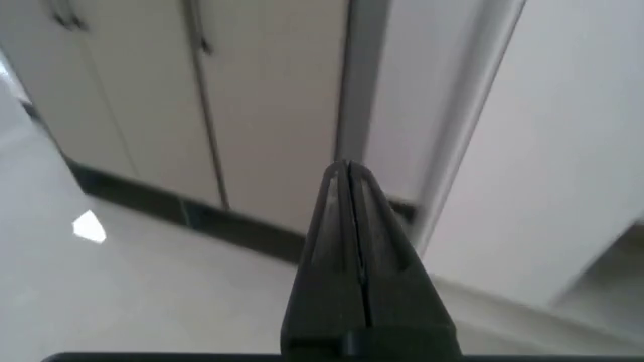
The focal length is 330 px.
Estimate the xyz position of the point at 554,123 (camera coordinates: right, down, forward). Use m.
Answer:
(0.301, -0.079, 0.416)

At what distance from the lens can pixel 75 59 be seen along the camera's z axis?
2.032ft

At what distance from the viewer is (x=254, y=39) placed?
1.605 ft

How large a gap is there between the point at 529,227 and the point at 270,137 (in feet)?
1.506

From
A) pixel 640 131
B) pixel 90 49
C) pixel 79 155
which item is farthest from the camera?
pixel 79 155

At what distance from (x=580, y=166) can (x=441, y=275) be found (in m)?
0.332

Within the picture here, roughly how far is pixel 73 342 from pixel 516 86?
36.44 inches

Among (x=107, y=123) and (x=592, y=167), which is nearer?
(x=592, y=167)

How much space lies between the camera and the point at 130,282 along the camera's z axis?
78.0 centimetres

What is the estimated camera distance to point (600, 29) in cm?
35.4

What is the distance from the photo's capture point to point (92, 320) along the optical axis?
2.361ft

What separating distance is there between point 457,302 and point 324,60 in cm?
59.3

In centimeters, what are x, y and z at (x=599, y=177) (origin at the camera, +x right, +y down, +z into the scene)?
(38.0, -1.0, 44.2)

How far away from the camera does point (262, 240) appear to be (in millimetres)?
835

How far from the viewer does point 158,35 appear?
535 millimetres

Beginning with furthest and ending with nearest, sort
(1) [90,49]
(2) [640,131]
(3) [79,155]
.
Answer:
(3) [79,155] → (1) [90,49] → (2) [640,131]

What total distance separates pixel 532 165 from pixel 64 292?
3.248 feet

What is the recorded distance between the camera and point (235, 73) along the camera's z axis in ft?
1.747

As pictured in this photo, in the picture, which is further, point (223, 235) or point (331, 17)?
point (223, 235)

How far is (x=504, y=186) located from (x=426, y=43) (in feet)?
1.092

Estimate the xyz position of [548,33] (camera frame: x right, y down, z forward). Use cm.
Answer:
(25.8, -17.1, 36.7)

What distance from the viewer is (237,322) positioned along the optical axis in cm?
71.3
